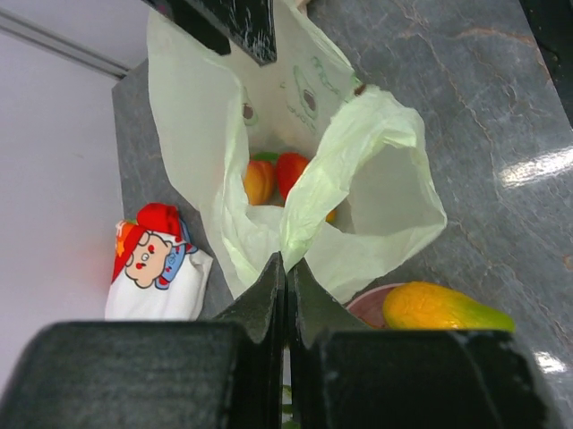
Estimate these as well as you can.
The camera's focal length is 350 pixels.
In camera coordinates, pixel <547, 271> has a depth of 0.322 meters.
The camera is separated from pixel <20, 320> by 0.517 meters.
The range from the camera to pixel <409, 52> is 0.407 meters.
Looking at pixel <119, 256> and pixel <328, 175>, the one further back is pixel <119, 256>.
